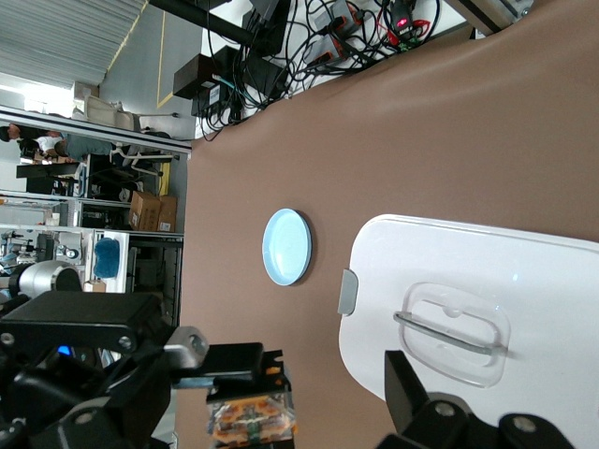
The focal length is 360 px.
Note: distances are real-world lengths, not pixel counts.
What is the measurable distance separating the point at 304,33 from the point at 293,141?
11.06 inches

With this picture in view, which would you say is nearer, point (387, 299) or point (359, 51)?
point (387, 299)

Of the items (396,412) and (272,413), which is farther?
(272,413)

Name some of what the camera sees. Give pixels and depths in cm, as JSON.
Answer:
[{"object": "switch", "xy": [402, 23], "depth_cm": 66.4}]

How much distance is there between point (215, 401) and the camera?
19.0cm

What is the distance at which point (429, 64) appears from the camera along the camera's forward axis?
615mm

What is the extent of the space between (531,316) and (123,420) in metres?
0.35

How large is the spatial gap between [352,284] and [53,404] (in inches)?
14.73

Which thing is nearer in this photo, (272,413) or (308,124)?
(272,413)

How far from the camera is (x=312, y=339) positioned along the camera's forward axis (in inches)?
31.66

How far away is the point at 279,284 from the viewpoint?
912 mm

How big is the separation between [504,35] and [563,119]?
0.515 ft

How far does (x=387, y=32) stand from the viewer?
706 mm

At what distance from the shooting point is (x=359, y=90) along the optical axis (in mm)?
738

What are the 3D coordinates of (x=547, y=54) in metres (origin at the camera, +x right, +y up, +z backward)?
(0.324, 0.226, -0.472)

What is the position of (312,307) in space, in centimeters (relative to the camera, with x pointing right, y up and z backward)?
(2.3, -18.2, -81.1)

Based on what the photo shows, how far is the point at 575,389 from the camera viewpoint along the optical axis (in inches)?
12.13

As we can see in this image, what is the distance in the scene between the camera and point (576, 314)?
31.1 centimetres
